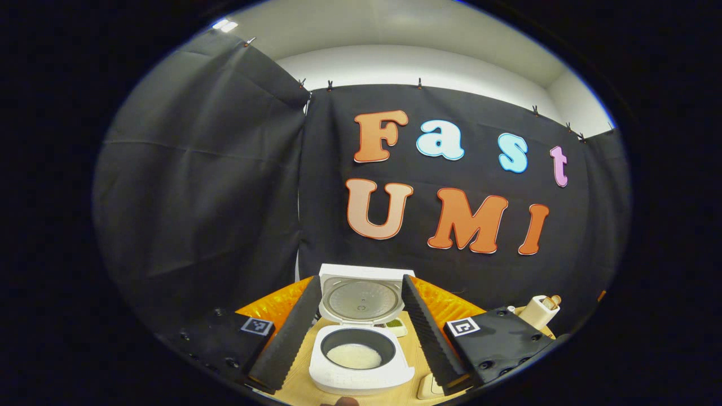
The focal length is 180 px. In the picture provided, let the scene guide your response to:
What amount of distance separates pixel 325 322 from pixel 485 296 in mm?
828

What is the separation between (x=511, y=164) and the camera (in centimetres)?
64.7

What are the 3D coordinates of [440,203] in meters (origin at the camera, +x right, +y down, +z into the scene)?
(0.365, -0.006, 0.772)

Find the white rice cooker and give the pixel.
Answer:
(361, 369)

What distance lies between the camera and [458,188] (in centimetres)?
74.6

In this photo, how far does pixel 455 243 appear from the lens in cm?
75.2

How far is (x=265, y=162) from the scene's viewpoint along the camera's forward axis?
2.398 feet

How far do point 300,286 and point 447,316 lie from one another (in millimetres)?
110

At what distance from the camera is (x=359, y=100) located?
888 mm

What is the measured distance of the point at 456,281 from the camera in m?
0.74

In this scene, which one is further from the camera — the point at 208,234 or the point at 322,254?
the point at 322,254

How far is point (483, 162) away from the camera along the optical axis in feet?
2.29

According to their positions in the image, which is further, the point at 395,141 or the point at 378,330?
the point at 395,141

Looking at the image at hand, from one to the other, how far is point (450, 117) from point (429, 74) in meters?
0.39

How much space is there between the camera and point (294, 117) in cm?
89.2

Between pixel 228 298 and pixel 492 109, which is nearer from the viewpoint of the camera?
pixel 228 298

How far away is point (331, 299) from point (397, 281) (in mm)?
188

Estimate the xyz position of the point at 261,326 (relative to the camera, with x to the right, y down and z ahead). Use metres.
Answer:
(-0.051, 0.071, 0.061)
